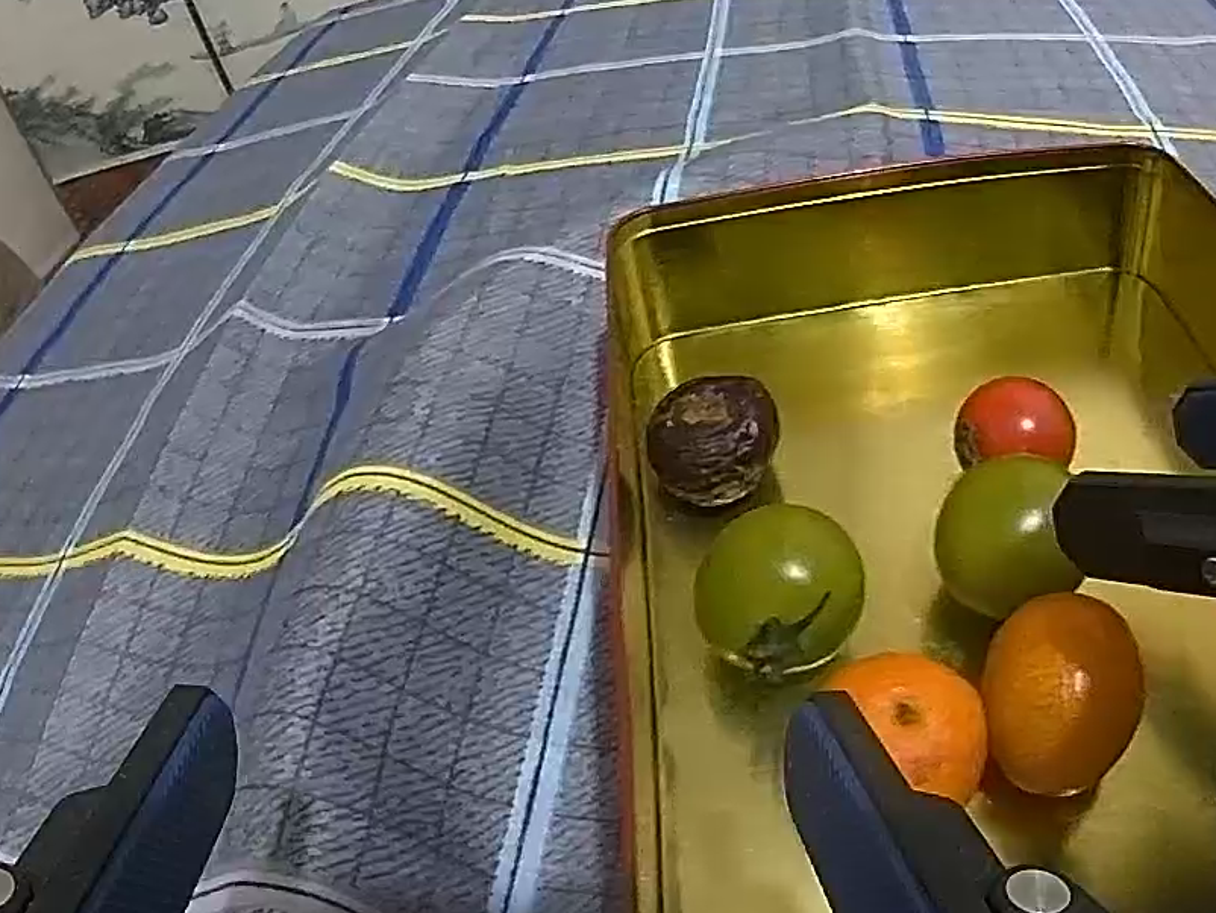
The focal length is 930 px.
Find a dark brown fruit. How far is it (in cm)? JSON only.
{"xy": [716, 429], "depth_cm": 22.4}
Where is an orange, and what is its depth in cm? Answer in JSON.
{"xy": [1062, 669], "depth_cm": 14.5}
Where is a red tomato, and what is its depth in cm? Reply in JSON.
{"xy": [1012, 416], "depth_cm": 19.4}
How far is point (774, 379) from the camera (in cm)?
26.1
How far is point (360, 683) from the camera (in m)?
0.195
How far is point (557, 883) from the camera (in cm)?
17.7
